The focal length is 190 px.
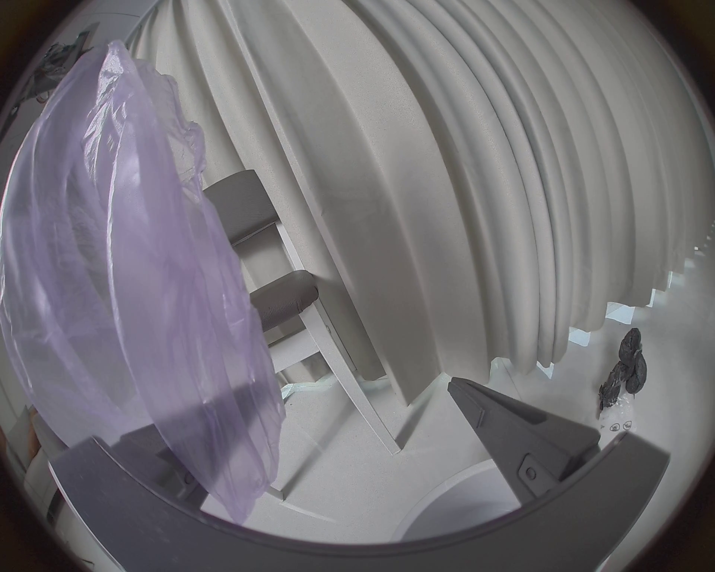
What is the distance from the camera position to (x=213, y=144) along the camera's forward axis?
0.469 metres

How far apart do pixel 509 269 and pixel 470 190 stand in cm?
17.8

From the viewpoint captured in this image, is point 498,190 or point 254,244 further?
point 254,244

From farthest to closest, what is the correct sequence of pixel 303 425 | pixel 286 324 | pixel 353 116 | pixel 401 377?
pixel 303 425
pixel 401 377
pixel 353 116
pixel 286 324

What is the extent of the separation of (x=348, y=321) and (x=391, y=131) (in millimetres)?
449

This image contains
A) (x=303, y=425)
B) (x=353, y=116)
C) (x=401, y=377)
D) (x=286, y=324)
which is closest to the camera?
(x=286, y=324)

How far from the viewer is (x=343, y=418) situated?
0.529 metres

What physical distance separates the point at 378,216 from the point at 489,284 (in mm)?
289

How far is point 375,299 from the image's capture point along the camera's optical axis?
390mm

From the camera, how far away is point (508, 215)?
0.269 m

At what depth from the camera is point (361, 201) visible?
35.3 cm

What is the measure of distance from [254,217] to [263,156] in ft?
0.595

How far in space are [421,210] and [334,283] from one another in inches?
10.02

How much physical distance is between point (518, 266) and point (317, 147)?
435 mm

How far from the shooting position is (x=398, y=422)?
448 mm

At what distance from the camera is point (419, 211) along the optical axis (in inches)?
13.46

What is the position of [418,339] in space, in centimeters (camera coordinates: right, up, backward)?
(14.9, -12.9, -45.3)

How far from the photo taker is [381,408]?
0.516m

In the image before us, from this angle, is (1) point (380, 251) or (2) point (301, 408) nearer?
(1) point (380, 251)

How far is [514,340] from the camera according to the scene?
1.244 ft

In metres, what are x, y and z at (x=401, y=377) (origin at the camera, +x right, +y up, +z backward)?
(0.108, -0.224, -0.444)

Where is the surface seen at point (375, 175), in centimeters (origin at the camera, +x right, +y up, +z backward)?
(3.6, 22.3, -35.7)

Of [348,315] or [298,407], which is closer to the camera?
[348,315]
